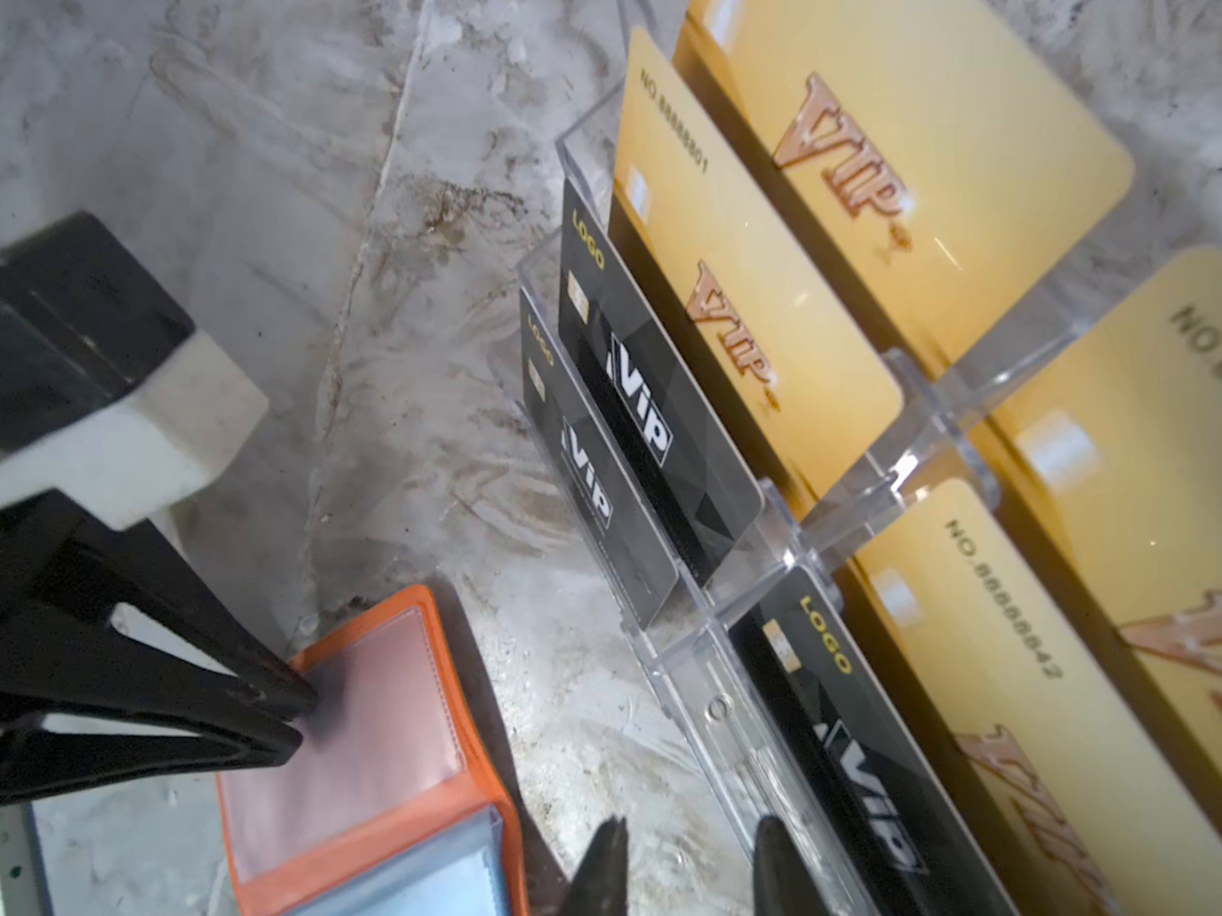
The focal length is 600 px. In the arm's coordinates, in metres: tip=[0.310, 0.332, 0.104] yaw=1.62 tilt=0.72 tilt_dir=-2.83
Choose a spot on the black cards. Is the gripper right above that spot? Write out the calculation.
Black cards: pixel (652, 426)
Where the gripper would land: (749, 762)
Gap right in the picture ≈ -0.015 m
Gap up in the picture ≈ 0.080 m
Picture right, in the arm's axes = (cos(yaw), sin(yaw)) = (cos(1.62), sin(1.62)) = (-0.049, 0.999)
Picture up, in the arm's axes = (-sin(yaw), cos(yaw)) = (-0.999, -0.049)
Move = gap right × picture right + gap up × picture up = -0.015 × (-0.049, 0.999) + 0.080 × (-0.999, -0.049) = (-0.079, -0.019) m
Goal = tip + move = (0.310, 0.332) + (-0.079, -0.019) = (0.231, 0.313) m
Distance to move = √((-0.079)² + (-0.019)²) = 0.081 m
Lined up (within 0.02 m)? 0.081 ≥ 0.02, so no
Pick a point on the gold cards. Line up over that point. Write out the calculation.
Gold cards: pixel (910, 148)
Where the gripper would land: (749, 762)
Gap right in the picture ≈ 0.039 m
Gap up in the picture ≈ 0.100 m
Picture right, in the arm's axes = (cos(yaw), sin(yaw)) = (cos(1.62), sin(1.62)) = (-0.049, 0.999)
Picture up, in the arm's axes = (-sin(yaw), cos(yaw)) = (-0.999, -0.049)
Move = gap right × picture right + gap up × picture up = 0.039 × (-0.049, 0.999) + 0.100 × (-0.999, -0.049) = (-0.102, 0.034) m
Goal = tip + move = (0.310, 0.332) + (-0.102, 0.034) = (0.208, 0.366) m
Distance to move = √((-0.102)² + 0.034²) = 0.108 m
Lined up before the move (within 0.02 m)? 0.108 ≥ 0.02, so no
